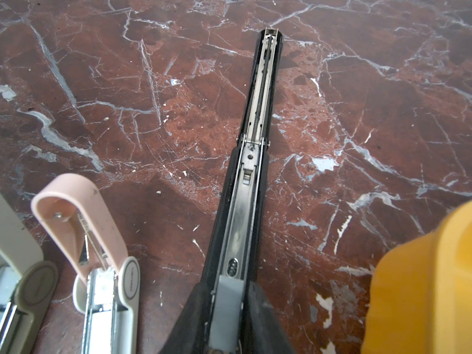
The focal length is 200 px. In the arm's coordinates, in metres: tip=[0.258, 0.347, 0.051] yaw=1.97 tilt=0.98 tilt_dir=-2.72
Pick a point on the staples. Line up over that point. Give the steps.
Staples: pixel (229, 294)
Going straight down, the gripper lands at: (222, 292)
Error right in the picture ≈ 0.003 m
Error up in the picture ≈ 0.000 m
Picture right, in the arm's axes = (cos(yaw), sin(yaw)) = (cos(1.97), sin(1.97)) = (-0.389, 0.921)
Picture up, in the arm's axes = (-sin(yaw), cos(yaw)) = (-0.921, -0.389)
Move = error right * picture right + error up * picture up = 0.003 * (-0.389, 0.921) + 0.000 * (-0.921, -0.389) = (-0.001, 0.003) m
New position = tip + move = (0.258, 0.347) + (-0.001, 0.003) = (0.257, 0.350) m
Distance to move = sqrt((-0.001)^2 + 0.003^2) = 0.003 m
Lined up to begin with (within 0.02 m)? 0.003 < 0.02, so yes
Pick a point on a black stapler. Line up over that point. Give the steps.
Black stapler: pixel (255, 122)
Going straight down, the gripper lands at: (222, 292)
Error right in the picture ≈ 0.025 m
Error up in the picture ≈ 0.112 m
Picture right, in the arm's axes = (cos(yaw), sin(yaw)) = (cos(1.97), sin(1.97)) = (-0.389, 0.921)
Picture up, in the arm's axes = (-sin(yaw), cos(yaw)) = (-0.921, -0.389)
Move = error right * picture right + error up * picture up = 0.025 * (-0.389, 0.921) + 0.112 * (-0.921, -0.389) = (-0.113, -0.021) m
New position = tip + move = (0.258, 0.347) + (-0.113, -0.021) = (0.145, 0.326) m
Distance to move = sqrt((-0.113)^2 + (-0.021)^2) = 0.115 m
Lined up to begin with (within 0.02 m)? 0.115 >= 0.02, so no
